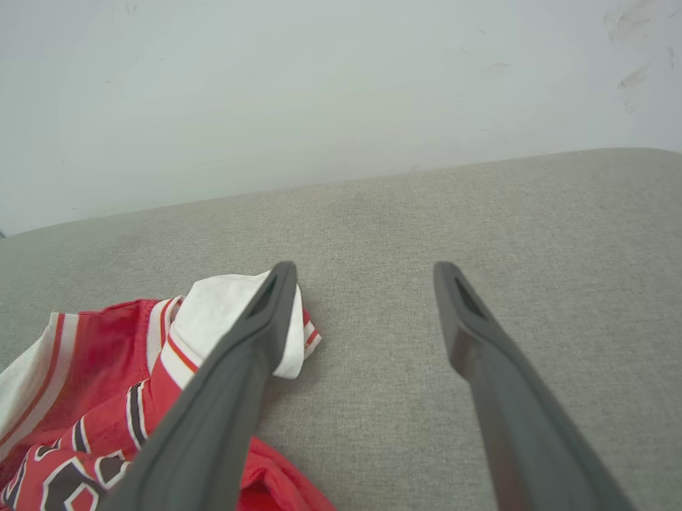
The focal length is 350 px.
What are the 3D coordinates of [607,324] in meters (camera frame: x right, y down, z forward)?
(0.178, 0.046, 0.218)

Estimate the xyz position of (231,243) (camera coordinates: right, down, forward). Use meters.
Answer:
(-0.117, -0.013, 0.380)

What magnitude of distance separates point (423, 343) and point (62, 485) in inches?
8.37

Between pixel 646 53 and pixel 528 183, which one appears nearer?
pixel 528 183

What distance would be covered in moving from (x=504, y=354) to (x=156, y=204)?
81.8cm

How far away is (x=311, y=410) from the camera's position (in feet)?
0.712

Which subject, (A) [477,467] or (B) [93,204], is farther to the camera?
(B) [93,204]

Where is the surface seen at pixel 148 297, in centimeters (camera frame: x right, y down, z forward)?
(-18.2, 3.9, 33.7)

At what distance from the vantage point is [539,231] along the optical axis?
295 millimetres

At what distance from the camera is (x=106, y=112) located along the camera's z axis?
637 mm

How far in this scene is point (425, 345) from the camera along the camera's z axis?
23.2cm

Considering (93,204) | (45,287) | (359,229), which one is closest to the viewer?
(359,229)

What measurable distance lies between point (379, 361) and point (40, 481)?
7.59 inches

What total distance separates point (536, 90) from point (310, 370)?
1.814ft

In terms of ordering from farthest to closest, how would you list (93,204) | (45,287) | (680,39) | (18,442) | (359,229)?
(93,204) → (680,39) → (45,287) → (359,229) → (18,442)

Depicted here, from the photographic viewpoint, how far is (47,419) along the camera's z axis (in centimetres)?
23.3

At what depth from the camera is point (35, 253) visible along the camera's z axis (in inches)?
19.24

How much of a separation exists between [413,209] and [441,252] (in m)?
0.079

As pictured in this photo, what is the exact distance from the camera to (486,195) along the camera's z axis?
14.05 inches

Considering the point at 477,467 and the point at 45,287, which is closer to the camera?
the point at 477,467

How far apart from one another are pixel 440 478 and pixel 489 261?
0.547ft

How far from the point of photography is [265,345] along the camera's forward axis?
81mm

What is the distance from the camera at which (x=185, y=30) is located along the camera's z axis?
53.5 cm
